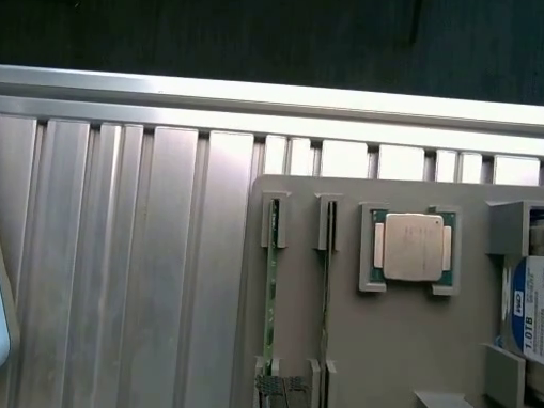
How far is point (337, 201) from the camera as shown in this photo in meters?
0.27

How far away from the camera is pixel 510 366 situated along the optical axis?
0.814 feet

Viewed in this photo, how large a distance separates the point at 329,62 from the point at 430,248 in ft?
3.32

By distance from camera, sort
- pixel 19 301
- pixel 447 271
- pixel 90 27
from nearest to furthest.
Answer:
pixel 447 271 < pixel 19 301 < pixel 90 27

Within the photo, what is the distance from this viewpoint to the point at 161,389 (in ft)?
0.94

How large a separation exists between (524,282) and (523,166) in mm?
90

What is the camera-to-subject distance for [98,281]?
0.962ft

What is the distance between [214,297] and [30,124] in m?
0.18

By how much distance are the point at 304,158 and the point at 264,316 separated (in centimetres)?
11.3

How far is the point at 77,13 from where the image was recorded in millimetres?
1196

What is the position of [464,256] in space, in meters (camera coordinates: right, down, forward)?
(0.129, 0.036, 0.283)

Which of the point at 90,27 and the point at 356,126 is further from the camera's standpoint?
the point at 90,27

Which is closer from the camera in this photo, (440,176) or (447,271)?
(447,271)

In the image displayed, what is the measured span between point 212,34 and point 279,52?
7.68 inches

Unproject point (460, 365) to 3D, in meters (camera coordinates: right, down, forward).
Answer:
(0.126, 0.109, 0.277)

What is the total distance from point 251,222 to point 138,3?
1.14m

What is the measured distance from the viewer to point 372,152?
0.997 ft

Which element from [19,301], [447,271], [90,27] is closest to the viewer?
[447,271]

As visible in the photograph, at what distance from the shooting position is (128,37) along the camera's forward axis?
3.901 feet

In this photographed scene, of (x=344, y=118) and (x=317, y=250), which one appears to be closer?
(x=317, y=250)

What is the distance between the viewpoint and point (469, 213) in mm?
287

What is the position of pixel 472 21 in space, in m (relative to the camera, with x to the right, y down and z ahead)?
(0.563, -0.510, 1.214)

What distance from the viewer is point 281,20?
120.1 centimetres
